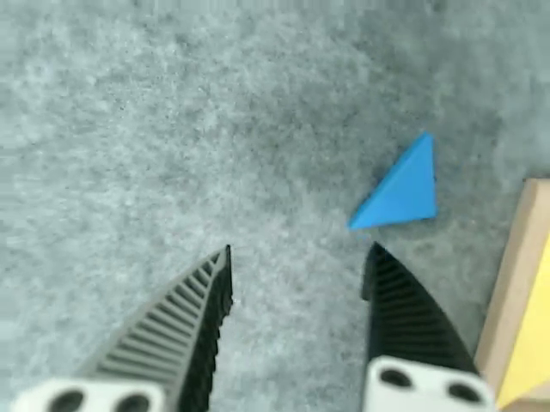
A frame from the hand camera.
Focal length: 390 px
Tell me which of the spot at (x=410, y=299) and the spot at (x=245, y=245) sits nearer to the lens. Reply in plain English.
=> The spot at (x=410, y=299) is closer to the camera.
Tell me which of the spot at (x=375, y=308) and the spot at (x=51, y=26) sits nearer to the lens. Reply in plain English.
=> The spot at (x=375, y=308) is closer to the camera.
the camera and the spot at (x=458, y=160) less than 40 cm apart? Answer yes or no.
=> yes
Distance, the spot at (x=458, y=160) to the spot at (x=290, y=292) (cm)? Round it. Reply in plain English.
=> My estimate is 9 cm.
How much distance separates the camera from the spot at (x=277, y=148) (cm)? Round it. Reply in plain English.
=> Approximately 16 cm.
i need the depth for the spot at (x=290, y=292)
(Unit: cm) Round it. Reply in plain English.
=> It's roughly 17 cm from the lens.
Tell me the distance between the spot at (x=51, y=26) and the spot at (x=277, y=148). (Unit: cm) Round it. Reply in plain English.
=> roughly 9 cm
